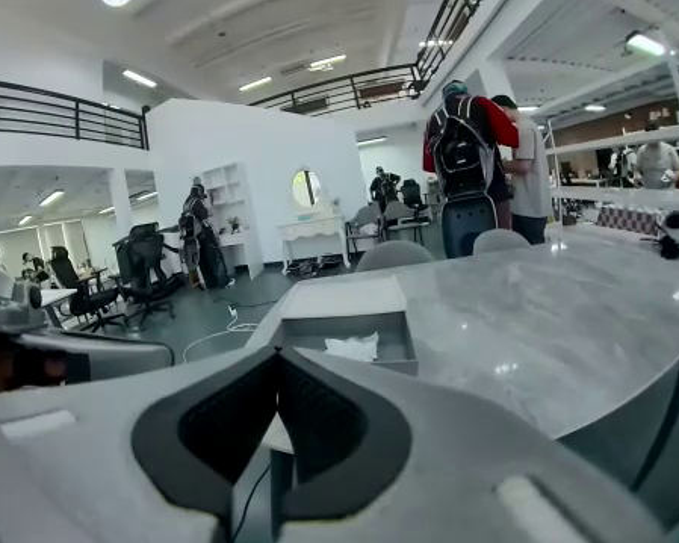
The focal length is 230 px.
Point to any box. column 392, row 341
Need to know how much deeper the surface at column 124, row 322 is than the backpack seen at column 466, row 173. By about 2.5 feet.
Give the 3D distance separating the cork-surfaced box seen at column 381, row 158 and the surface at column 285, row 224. I don't see the cork-surfaced box anywhere in the frame.
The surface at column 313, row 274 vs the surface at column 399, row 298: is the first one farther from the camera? yes
